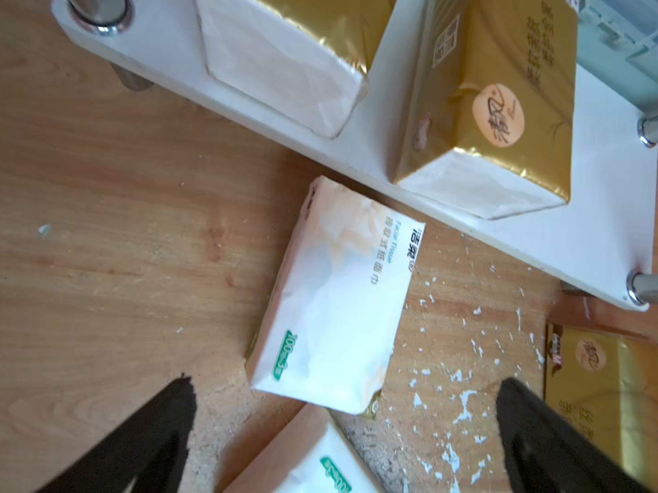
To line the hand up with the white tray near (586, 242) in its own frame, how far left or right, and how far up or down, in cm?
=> 21.8 centimeters right; 5.2 centimeters down
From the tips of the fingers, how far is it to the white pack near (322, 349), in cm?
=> approx. 10.1 centimeters
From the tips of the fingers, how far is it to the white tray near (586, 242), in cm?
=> approx. 28.1 centimeters
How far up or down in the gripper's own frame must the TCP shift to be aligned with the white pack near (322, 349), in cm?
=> 6.8 centimeters down
